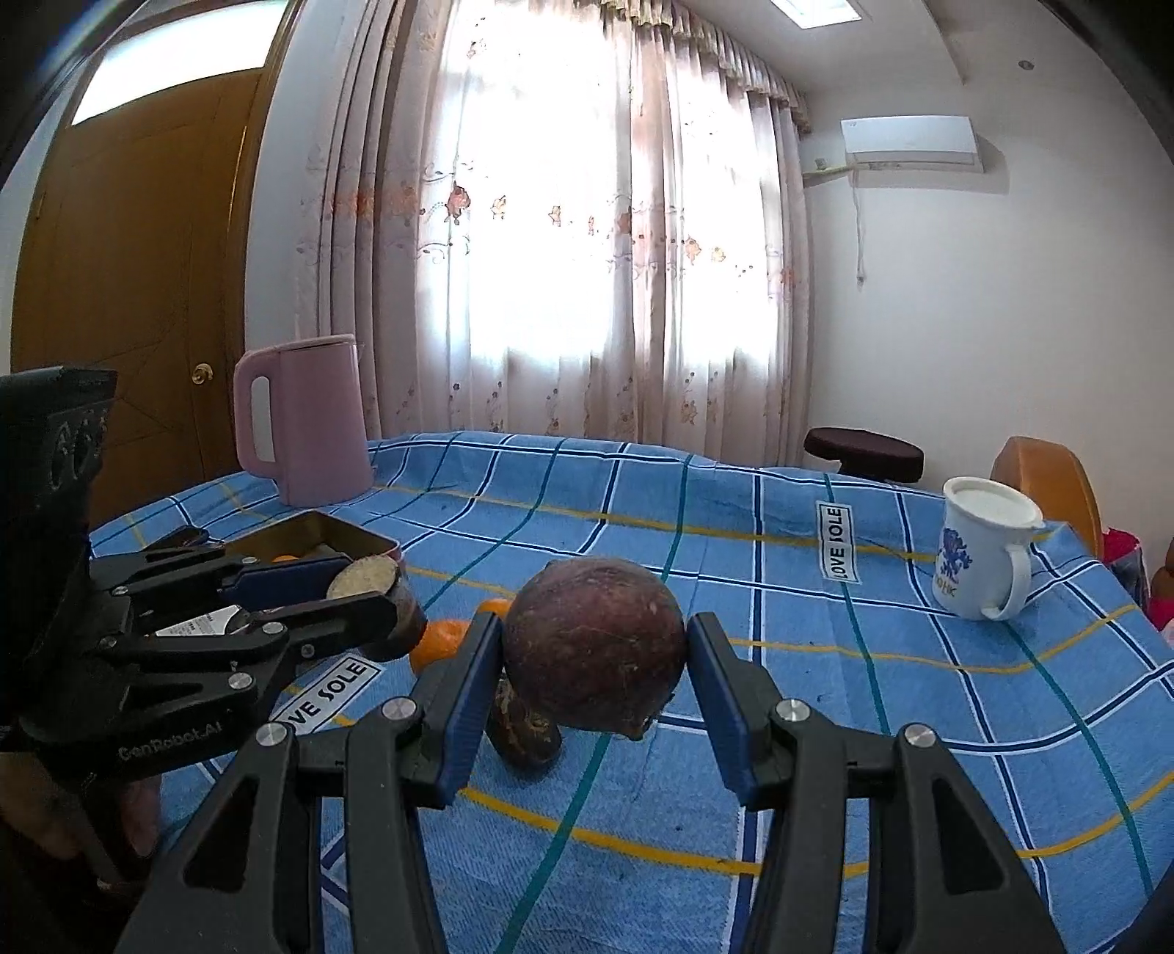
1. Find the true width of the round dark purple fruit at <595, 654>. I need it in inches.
1.8 in
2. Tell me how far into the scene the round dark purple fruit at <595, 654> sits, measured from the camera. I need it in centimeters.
9.8 cm
